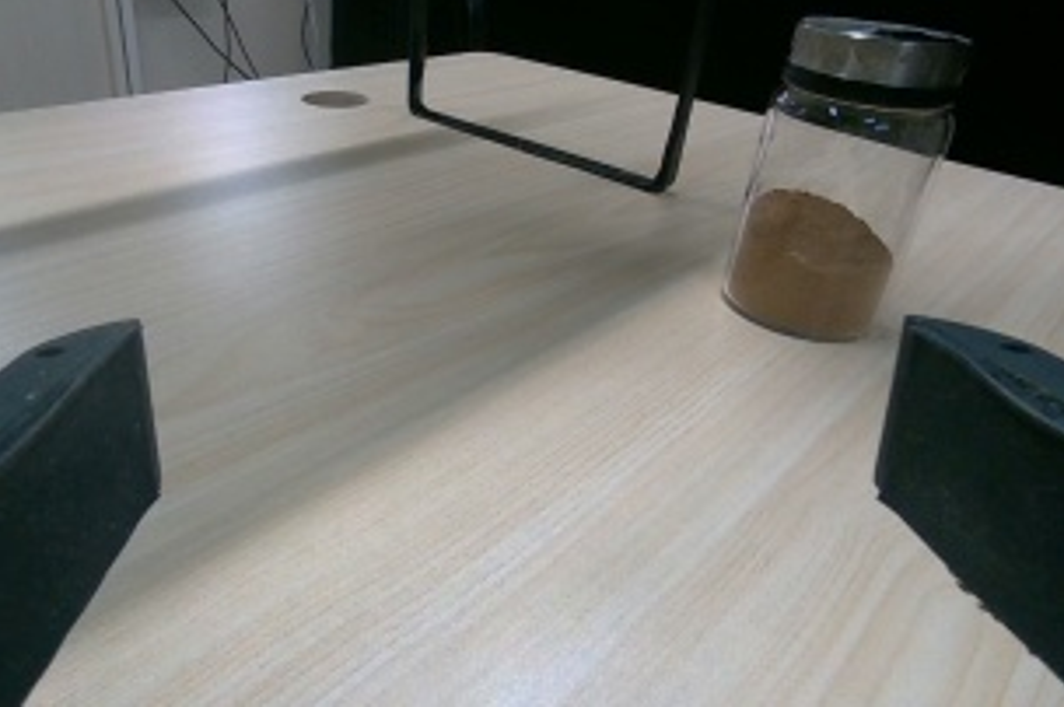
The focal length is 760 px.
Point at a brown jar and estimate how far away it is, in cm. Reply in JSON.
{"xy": [841, 180], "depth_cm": 25.7}
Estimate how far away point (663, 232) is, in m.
0.37
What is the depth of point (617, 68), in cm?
122.8
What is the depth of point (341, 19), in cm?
156.0
